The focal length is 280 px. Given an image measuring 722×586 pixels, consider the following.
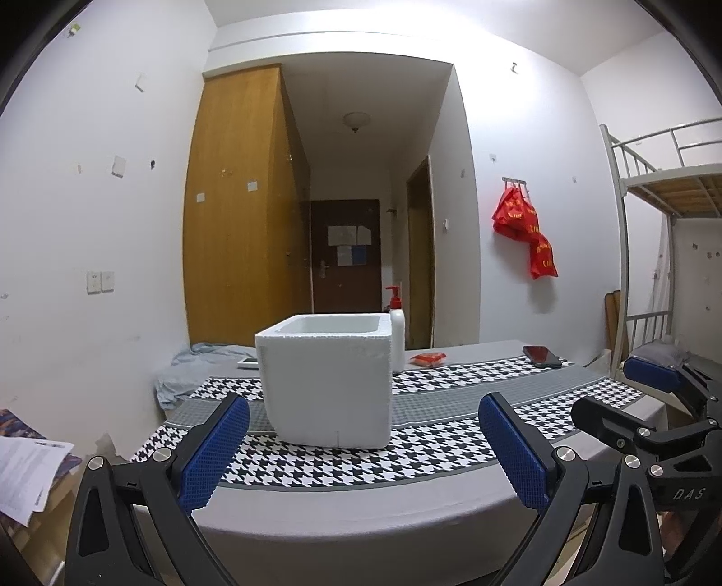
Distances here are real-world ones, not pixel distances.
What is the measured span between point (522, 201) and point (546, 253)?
1.214ft

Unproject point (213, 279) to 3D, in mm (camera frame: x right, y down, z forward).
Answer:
(-925, -212, 1535)

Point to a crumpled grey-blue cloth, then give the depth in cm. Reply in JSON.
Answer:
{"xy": [189, 374], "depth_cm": 121.0}

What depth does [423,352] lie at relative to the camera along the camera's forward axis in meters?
0.779

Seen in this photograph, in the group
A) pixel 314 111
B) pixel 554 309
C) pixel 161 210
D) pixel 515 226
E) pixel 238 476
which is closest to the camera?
pixel 238 476

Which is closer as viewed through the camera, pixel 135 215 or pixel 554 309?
pixel 135 215

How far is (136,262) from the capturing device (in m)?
1.007

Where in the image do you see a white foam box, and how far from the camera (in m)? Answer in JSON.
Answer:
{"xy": [327, 382], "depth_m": 0.336}

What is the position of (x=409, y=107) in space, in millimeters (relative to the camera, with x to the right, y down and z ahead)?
(444, -1964, 2087)

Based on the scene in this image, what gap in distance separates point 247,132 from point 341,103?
3.781 feet

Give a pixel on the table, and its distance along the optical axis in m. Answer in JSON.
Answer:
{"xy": [361, 505], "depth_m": 0.244}

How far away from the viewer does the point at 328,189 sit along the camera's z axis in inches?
154.22

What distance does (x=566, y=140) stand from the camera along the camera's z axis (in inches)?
57.76

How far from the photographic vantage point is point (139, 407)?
3.160 ft

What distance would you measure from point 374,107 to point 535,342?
2.474m

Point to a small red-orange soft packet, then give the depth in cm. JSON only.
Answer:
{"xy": [428, 359], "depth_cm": 66.4}

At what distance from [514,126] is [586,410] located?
2148mm

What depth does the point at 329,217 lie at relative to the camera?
13.073ft

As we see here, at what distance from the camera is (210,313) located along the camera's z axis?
156.6 cm

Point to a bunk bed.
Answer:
(667,189)

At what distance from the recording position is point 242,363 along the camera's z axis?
2.212 feet
